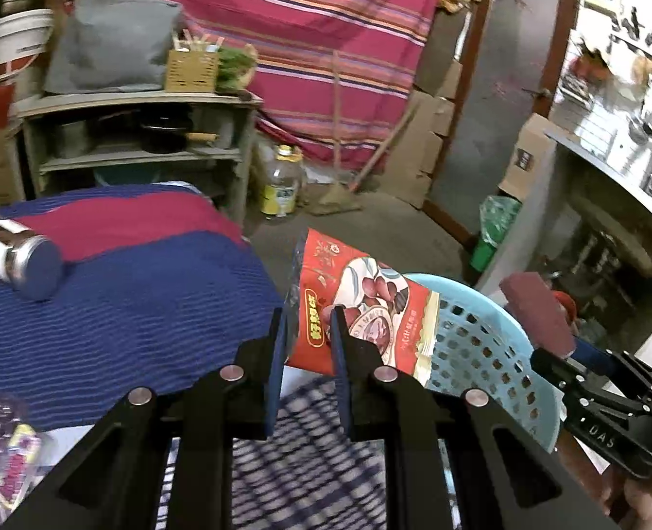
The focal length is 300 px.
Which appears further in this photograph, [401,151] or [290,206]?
[401,151]

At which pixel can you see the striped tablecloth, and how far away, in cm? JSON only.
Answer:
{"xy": [138, 313], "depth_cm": 20.7}

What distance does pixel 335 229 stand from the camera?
136.4cm

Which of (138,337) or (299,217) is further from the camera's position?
(299,217)

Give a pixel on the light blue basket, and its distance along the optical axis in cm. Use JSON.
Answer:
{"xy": [492, 352], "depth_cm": 32.8}

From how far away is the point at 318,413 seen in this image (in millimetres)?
183

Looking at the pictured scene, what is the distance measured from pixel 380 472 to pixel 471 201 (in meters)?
1.614

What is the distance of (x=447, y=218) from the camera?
5.375 ft

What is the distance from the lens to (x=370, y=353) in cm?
9.1

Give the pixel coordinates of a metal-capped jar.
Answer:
[21, 259]

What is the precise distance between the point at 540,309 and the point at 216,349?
251 mm

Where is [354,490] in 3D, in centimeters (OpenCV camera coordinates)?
(2.0, 13.8, 14.5)

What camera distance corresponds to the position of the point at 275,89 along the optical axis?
1154 millimetres

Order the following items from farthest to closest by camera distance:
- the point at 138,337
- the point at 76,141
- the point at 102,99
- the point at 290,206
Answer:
the point at 290,206 > the point at 76,141 > the point at 102,99 > the point at 138,337

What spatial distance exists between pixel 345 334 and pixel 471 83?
1.734 metres

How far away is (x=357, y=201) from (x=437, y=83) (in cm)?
86.5

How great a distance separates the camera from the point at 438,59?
1339mm

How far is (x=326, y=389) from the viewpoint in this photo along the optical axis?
0.200 meters

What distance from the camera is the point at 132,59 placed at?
570mm

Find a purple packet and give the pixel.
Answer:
(2, 445)

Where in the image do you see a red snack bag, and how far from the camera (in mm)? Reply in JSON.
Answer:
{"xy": [366, 304], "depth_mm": 137}

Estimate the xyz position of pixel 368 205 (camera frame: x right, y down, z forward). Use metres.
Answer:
(0.235, -0.325, 1.633)
